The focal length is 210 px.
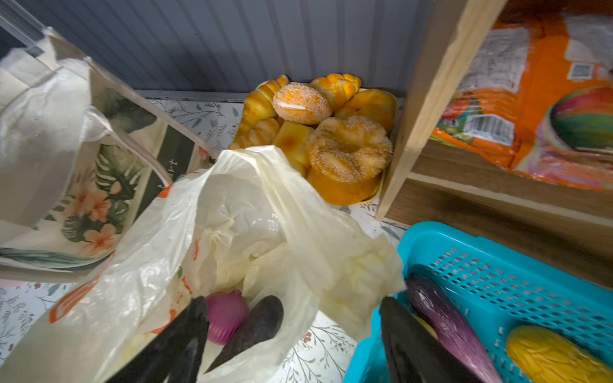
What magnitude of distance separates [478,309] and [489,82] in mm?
264

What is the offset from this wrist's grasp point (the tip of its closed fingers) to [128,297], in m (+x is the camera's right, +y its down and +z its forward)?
(-0.115, 0.022, 0.054)

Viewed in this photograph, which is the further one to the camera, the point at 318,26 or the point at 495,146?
the point at 318,26

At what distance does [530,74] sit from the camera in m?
0.17

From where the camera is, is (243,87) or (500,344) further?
(243,87)

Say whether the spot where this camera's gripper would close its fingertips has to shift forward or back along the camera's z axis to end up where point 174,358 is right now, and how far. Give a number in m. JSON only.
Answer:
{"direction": "back", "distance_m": 0.030}

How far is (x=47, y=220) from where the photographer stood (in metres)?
0.20

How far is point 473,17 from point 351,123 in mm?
250

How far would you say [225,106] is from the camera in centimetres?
51.5

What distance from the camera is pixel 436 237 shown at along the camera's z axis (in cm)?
23.4

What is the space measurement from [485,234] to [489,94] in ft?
0.68

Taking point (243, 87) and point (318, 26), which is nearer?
point (318, 26)

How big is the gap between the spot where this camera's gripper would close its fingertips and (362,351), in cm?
16.2

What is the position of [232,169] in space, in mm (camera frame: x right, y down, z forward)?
(-49, -12, 168)

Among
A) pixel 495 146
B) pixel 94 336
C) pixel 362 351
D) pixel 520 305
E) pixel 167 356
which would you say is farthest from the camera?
pixel 520 305

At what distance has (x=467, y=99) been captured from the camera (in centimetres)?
17.4

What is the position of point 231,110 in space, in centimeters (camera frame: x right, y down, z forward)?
(-15.1, -16.7, 50.5)

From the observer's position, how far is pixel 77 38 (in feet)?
1.72

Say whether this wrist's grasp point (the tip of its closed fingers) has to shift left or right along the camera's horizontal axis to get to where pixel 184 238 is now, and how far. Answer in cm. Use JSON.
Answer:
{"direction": "left", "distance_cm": 8.1}

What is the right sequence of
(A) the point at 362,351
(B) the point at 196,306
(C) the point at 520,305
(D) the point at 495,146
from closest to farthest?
(B) the point at 196,306 → (D) the point at 495,146 → (A) the point at 362,351 → (C) the point at 520,305

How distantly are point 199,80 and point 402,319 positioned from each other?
62.8cm

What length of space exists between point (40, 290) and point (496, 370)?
78.7cm

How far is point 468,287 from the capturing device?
26.9cm

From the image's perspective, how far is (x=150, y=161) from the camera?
10.60 inches

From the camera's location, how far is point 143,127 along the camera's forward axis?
29.2cm

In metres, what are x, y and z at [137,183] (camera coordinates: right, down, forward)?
(-0.215, -0.005, 0.293)

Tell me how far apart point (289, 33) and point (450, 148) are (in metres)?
0.33
